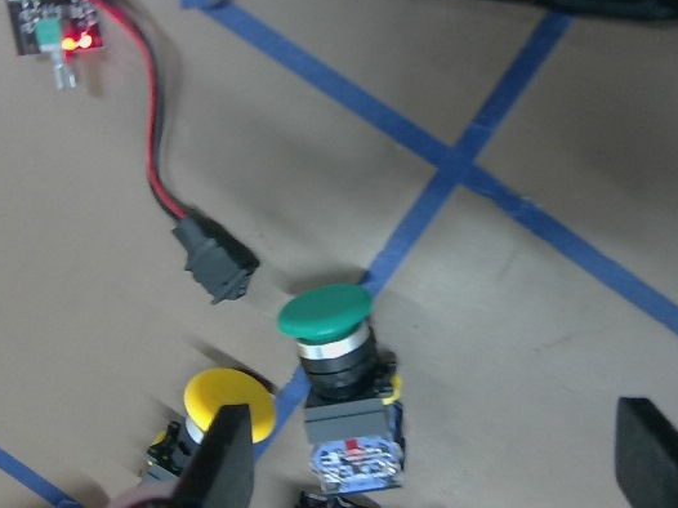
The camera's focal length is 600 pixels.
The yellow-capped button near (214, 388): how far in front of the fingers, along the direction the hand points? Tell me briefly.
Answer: About 8.3 centimetres, forward only.
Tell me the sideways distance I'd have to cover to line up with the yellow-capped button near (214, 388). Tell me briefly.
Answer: Approximately 8.2 centimetres to the left.
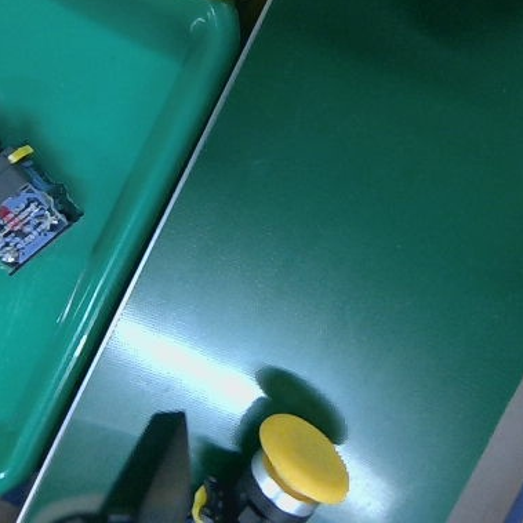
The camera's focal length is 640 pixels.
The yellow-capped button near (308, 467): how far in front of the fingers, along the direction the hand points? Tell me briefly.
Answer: About 6.1 centimetres, forward only.
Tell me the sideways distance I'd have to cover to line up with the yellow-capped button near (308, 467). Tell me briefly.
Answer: Approximately 2.0 centimetres to the left.
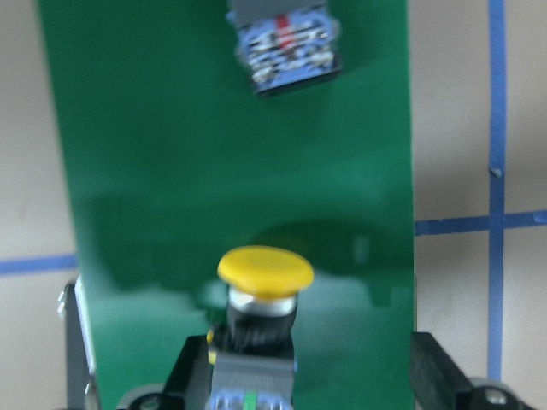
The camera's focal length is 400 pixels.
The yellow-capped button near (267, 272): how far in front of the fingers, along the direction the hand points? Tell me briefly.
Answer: About 2.0 centimetres, forward only.
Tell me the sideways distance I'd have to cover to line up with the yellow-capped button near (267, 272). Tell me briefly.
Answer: Approximately 1.7 centimetres to the left.
